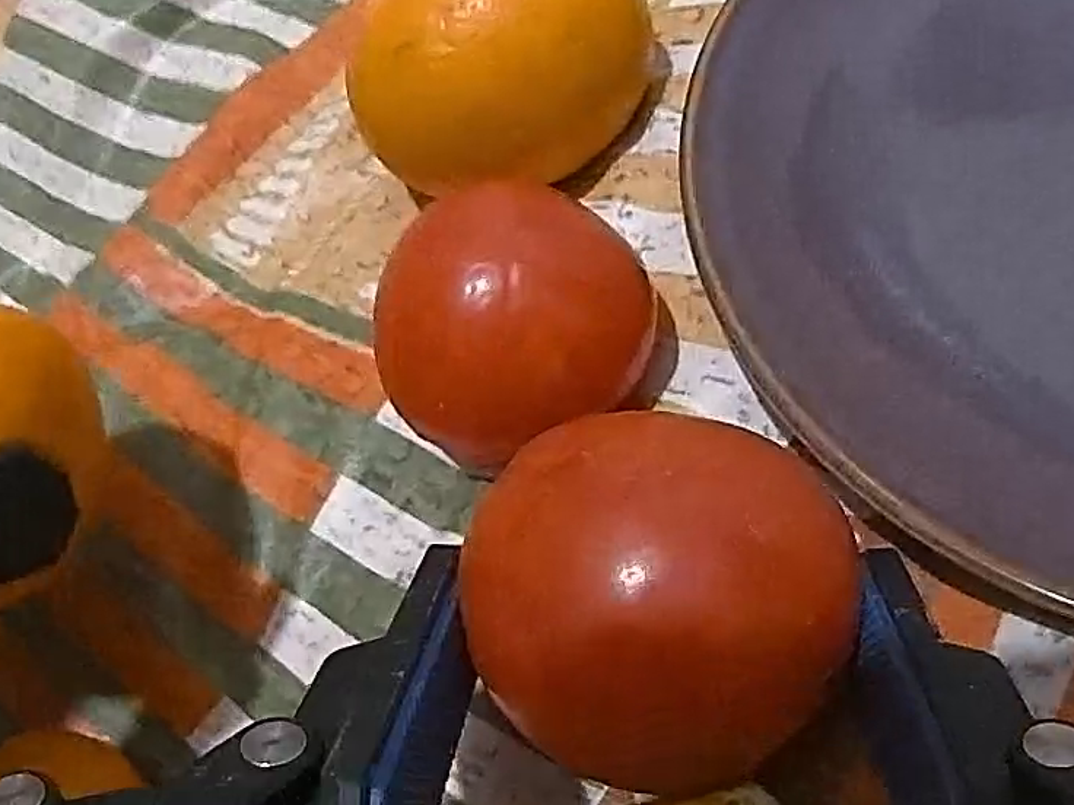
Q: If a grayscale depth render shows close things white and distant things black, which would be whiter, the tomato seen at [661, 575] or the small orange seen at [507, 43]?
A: the tomato
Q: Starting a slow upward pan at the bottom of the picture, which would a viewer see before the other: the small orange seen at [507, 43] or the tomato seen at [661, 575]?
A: the tomato
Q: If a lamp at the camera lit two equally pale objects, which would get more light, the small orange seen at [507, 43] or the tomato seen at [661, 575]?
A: the tomato
